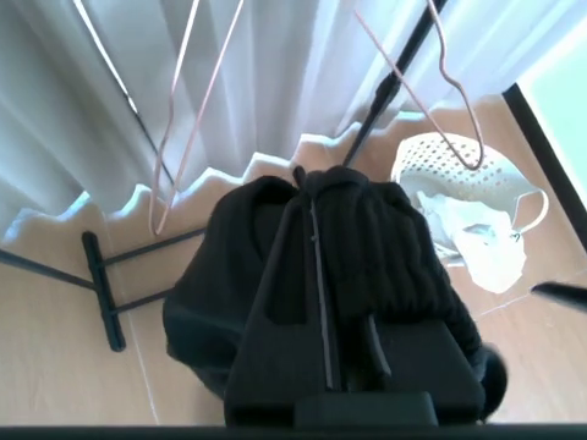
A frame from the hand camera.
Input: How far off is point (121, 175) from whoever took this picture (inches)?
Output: Roughly 49.3 inches
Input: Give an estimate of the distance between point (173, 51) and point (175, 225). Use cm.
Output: Roughly 69.2 centimetres
